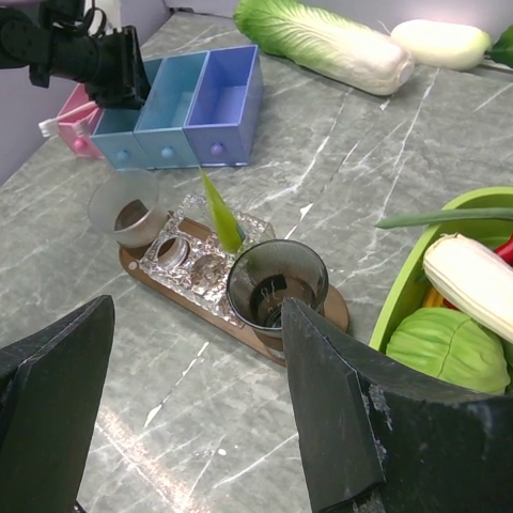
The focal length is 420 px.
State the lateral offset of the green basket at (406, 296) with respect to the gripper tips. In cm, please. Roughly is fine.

Right by 18 cm.

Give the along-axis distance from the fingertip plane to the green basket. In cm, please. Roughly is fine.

Approx. 13 cm.

